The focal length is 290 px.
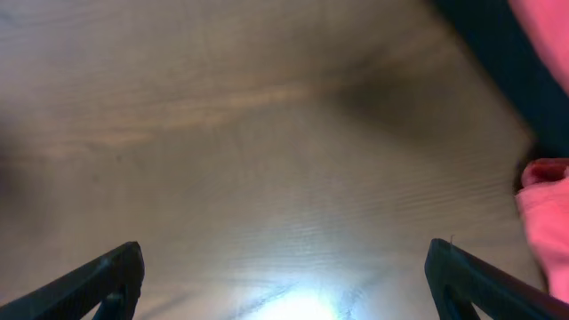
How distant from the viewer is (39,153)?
1.248 ft

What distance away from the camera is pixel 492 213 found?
0.806 feet

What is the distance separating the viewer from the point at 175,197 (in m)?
0.321

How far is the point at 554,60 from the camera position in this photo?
24.2 cm

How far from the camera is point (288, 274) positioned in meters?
0.279

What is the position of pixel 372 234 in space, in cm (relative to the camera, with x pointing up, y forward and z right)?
(-7.0, 26.7, 8.3)

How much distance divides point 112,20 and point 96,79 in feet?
0.274

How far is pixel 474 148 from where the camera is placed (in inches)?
10.11

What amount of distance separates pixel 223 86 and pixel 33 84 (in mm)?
295

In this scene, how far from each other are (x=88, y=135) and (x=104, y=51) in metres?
0.115

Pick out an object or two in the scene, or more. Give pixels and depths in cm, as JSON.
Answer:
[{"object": "red fabric", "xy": [544, 223], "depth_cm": 22.7}, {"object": "dark garment", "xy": [507, 62], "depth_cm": 25.6}]

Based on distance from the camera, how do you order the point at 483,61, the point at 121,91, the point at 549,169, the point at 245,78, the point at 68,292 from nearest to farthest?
the point at 68,292
the point at 549,169
the point at 483,61
the point at 245,78
the point at 121,91

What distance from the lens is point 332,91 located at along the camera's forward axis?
296 mm

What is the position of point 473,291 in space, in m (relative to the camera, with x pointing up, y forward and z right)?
(-0.033, 0.070, 0.047)

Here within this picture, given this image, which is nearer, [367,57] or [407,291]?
[407,291]

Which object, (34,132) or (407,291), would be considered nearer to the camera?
(407,291)

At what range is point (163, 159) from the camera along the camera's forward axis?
1.091 feet

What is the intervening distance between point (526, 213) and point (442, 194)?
6.3cm
